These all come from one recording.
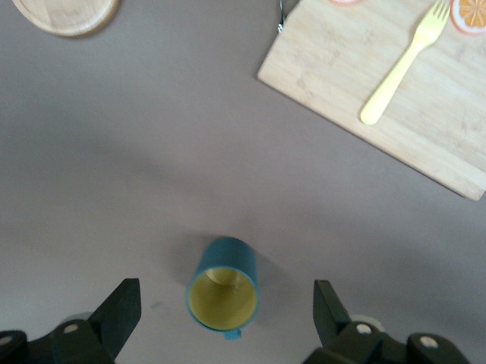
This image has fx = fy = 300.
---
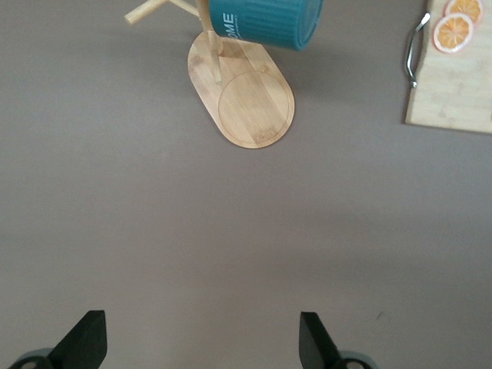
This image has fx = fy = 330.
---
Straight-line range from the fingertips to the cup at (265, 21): 30.1 cm.
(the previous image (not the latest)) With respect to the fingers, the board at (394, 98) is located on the right.
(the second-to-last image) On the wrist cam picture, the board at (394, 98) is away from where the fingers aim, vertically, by 15.1 cm up.
